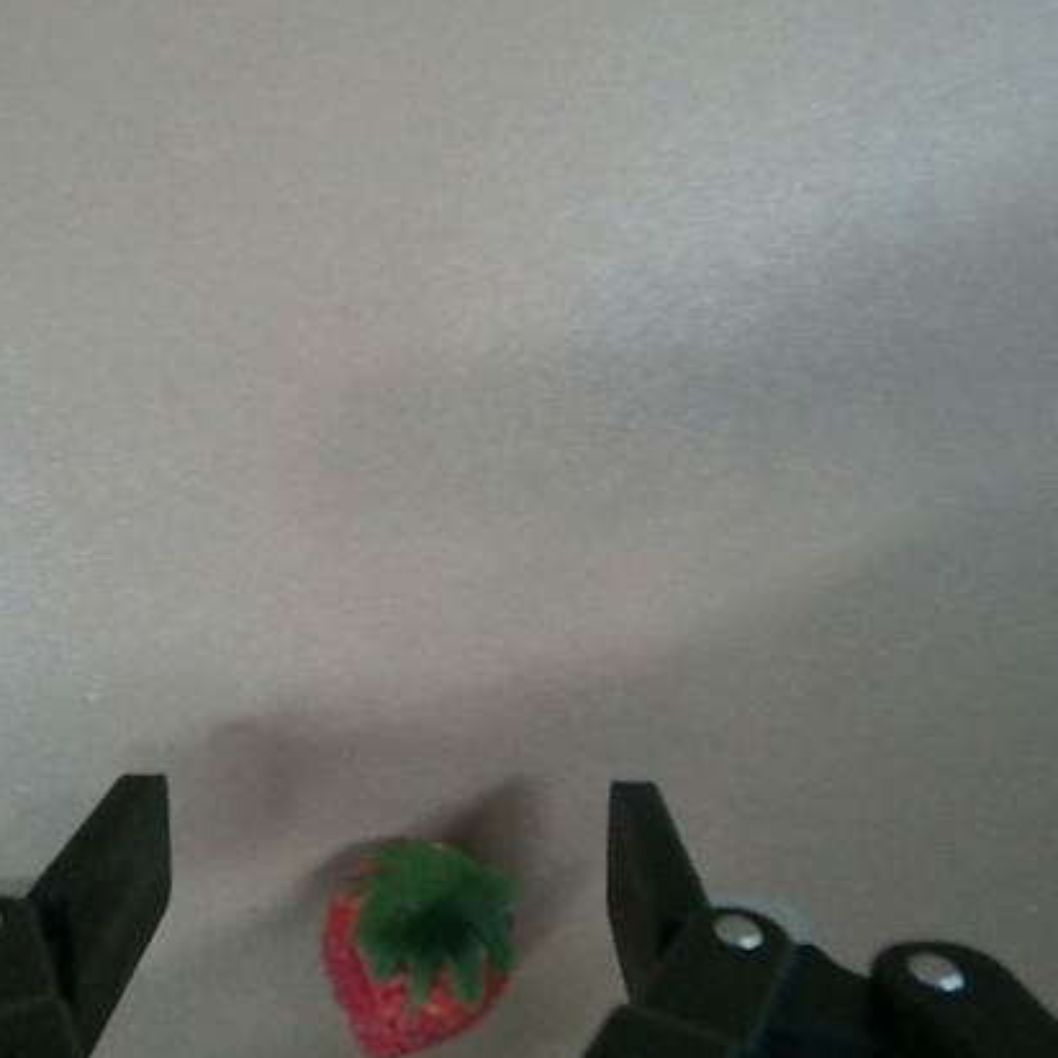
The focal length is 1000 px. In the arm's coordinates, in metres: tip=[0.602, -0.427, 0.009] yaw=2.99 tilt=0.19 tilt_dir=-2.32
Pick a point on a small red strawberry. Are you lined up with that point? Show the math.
Small red strawberry: pixel (419, 979)
Going straight down, the gripper lands at: (387, 857)
Error right in the image ≈ 0.004 m
Error up in the image ≈ -0.016 m
Image right, in the arm's axes = (cos(yaw), sin(yaw)) = (cos(2.99), sin(2.99)) = (-0.989, 0.151)
Image up, in the arm's axes = (-sin(yaw), cos(yaw)) = (-0.151, -0.989)
Move = error right · image right + error up · image up = 0.004 · (-0.989, 0.151) + (-0.016) · (-0.151, -0.989) = (-0.002, 0.016) m
Target = tip + move = (0.602, -0.427) + (-0.002, 0.016) = (0.600, -0.411) m
Distance to move = √((-0.002)² + 0.016²) = 0.016 m
Lined up (within 0.02 m)? 0.016 < 0.02, so yes
